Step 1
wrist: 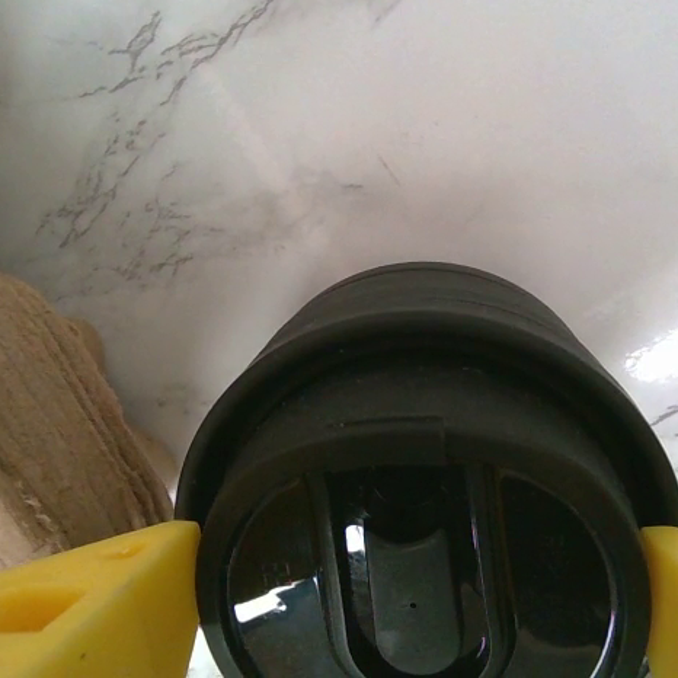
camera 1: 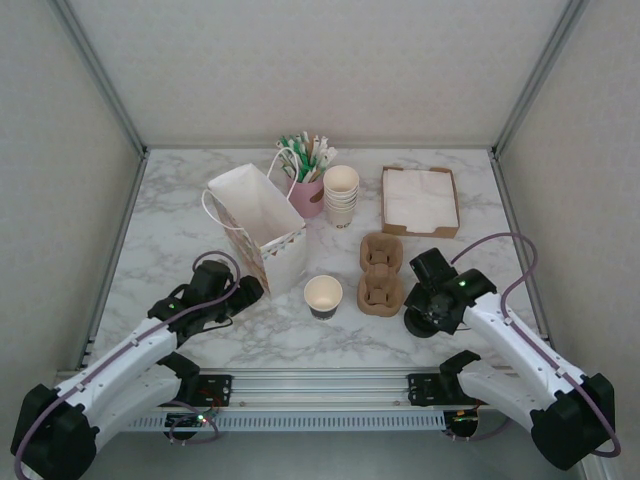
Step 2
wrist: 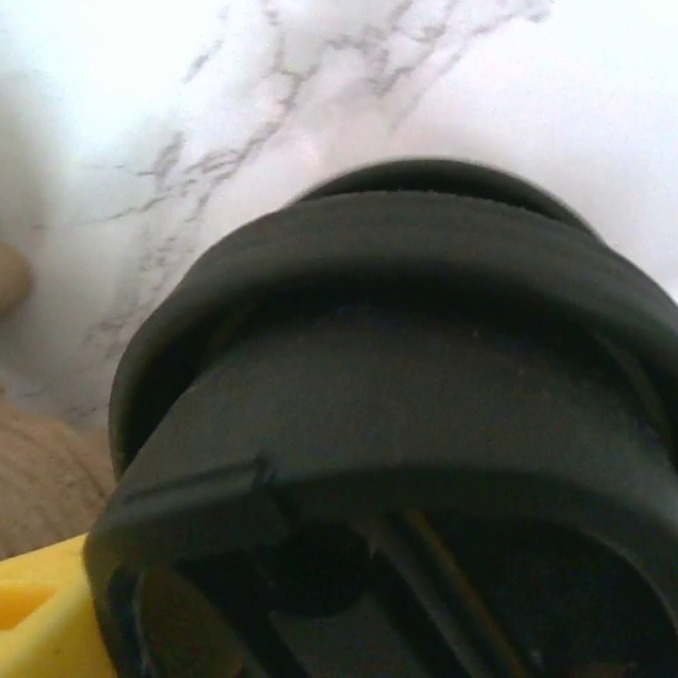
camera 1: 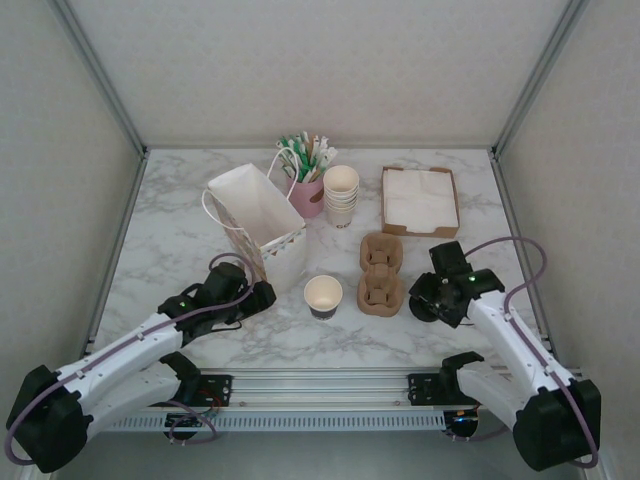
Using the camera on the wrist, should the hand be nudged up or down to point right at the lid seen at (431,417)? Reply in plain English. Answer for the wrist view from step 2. Up from the camera's view.
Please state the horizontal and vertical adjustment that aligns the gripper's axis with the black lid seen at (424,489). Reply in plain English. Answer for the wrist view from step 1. About 0.1 centimetres to the right and 1.3 centimetres up.
